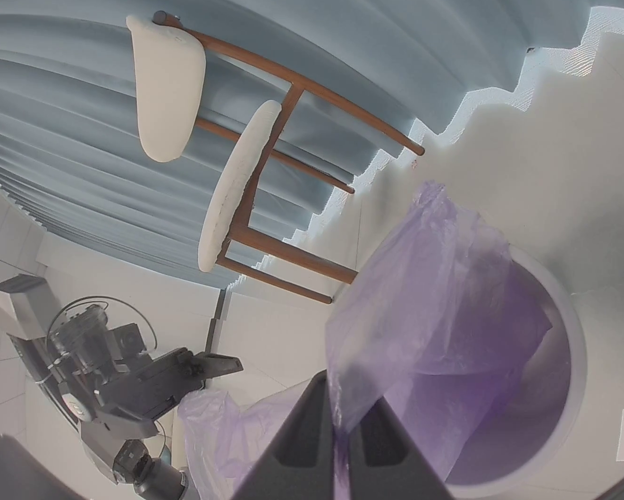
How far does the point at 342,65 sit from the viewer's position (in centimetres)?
51.3

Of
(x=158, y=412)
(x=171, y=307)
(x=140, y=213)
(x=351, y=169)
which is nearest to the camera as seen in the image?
(x=158, y=412)

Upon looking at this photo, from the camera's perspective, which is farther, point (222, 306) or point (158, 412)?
point (222, 306)

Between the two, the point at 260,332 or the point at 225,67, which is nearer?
the point at 225,67

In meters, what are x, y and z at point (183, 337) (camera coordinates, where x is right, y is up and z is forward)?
(-1.902, -1.256, 3.336)

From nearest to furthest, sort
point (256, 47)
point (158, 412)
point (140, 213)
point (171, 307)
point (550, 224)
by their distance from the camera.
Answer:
point (158, 412), point (550, 224), point (256, 47), point (140, 213), point (171, 307)

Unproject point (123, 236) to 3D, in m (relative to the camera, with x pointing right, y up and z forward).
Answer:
(-1.642, 0.115, 1.878)

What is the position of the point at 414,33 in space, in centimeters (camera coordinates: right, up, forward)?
(20.2, 46.3, 38.6)

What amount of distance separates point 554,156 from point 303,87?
529 millimetres

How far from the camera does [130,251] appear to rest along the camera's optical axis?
7.660 feet

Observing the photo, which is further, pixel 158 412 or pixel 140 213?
pixel 140 213

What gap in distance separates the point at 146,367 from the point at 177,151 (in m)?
0.691

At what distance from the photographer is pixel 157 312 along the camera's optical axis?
126.36 inches

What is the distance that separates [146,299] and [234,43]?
3632 millimetres

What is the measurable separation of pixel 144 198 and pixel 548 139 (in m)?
1.626

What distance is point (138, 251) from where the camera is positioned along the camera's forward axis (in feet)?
7.473

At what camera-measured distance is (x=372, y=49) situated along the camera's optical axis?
416 mm

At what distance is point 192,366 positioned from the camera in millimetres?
241

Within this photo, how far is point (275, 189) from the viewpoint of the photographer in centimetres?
96.9

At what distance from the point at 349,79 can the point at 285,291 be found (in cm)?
102.6

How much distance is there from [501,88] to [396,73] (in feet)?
0.781

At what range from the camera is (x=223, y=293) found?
11.810ft

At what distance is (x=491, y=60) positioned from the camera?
0.319 metres
